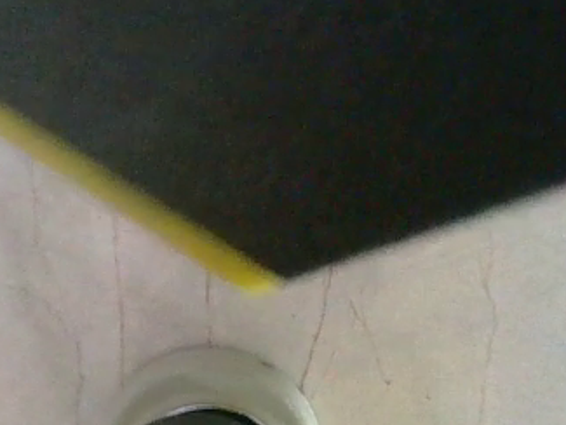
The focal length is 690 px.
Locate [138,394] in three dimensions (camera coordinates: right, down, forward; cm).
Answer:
(-2.4, 3.1, 11.2)

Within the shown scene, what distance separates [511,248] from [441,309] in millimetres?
14

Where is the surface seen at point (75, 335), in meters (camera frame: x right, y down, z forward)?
(-0.036, 0.021, 0.115)

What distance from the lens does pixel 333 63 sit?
28 mm

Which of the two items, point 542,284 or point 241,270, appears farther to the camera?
point 542,284

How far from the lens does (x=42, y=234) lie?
0.12 metres

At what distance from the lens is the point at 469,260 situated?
0.11 metres

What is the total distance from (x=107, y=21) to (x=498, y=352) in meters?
0.10

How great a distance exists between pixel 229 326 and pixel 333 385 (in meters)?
0.02

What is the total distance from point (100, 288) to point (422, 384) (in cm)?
5.6

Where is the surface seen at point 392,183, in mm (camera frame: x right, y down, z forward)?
(5, -1, 31)

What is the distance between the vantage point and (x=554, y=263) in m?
0.11

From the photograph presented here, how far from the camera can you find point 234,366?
0.11m

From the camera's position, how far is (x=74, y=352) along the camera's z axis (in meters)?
0.12

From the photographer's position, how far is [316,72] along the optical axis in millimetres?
28

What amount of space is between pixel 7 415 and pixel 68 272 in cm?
2.9

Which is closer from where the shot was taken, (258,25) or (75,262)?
(258,25)

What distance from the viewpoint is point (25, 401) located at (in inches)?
4.53

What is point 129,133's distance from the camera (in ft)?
0.12

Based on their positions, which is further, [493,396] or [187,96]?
[493,396]
